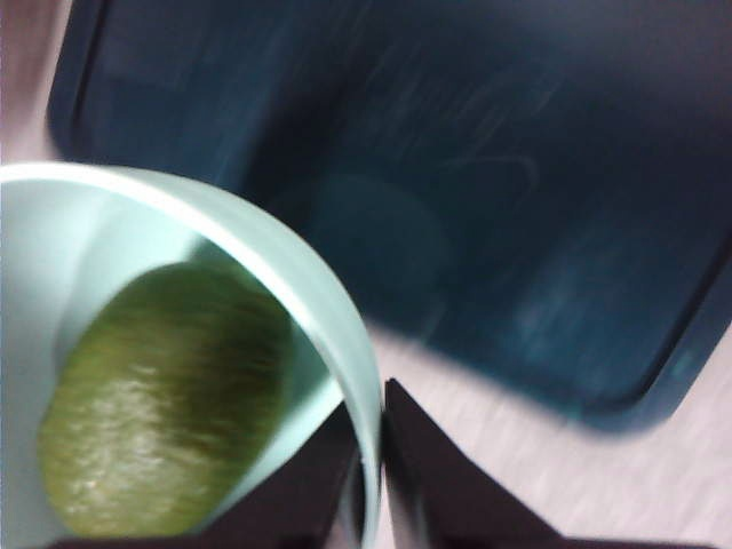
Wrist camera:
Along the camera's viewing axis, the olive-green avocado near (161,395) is 4.8 inches out.
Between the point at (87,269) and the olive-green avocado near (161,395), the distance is 1.9 inches.
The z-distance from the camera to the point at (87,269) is 5.7 inches.
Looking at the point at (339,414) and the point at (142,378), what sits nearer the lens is the point at (339,414).
